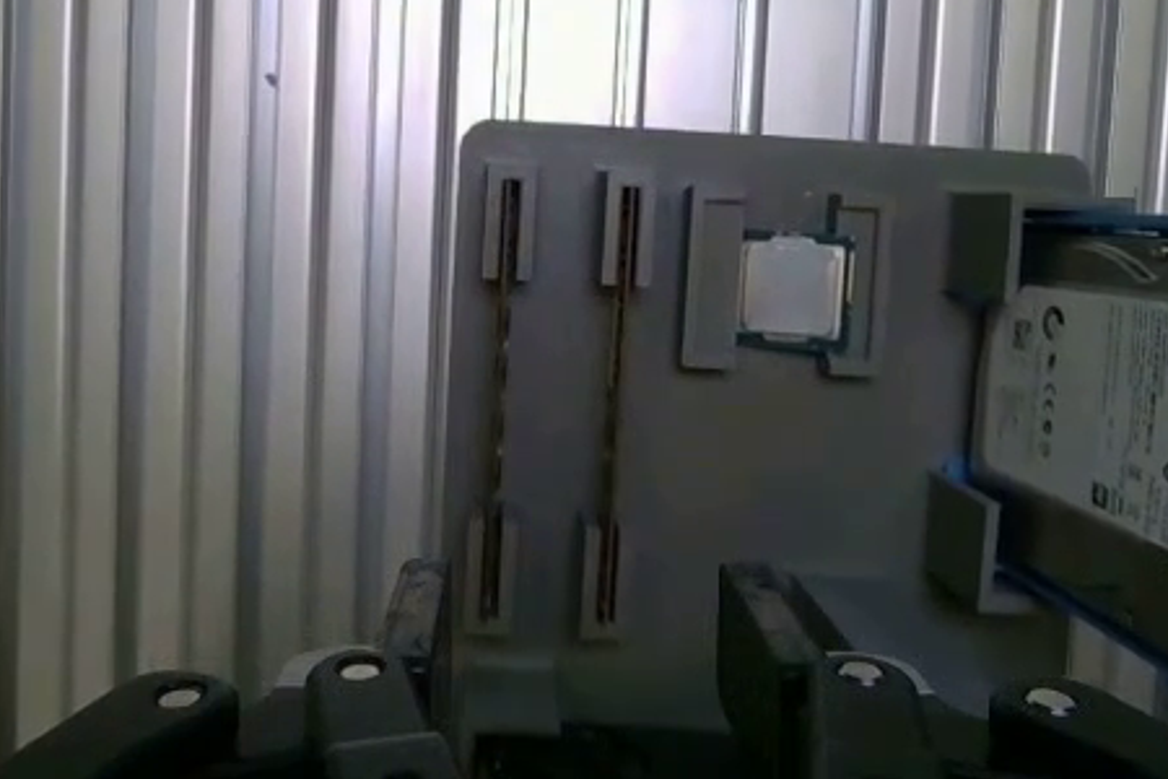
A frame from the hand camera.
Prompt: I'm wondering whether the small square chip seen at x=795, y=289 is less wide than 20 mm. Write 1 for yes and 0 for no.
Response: 0

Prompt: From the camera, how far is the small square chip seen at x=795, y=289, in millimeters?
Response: 324

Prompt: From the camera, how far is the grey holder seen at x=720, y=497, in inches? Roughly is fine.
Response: 13

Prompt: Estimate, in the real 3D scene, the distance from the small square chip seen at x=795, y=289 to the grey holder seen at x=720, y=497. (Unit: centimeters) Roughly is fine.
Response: 7

